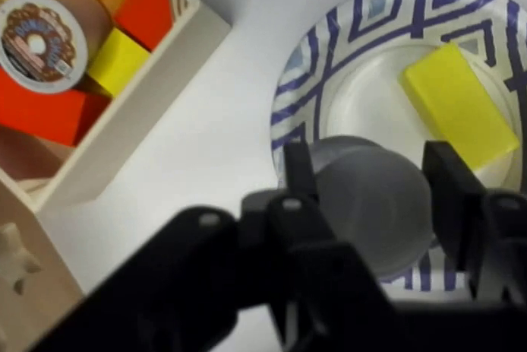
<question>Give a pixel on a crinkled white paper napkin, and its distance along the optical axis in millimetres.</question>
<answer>The camera can't see the crinkled white paper napkin from here.</answer>
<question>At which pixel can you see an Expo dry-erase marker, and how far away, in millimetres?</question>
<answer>I don't see an Expo dry-erase marker.</answer>
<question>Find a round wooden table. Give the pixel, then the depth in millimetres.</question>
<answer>I don't see a round wooden table.</answer>
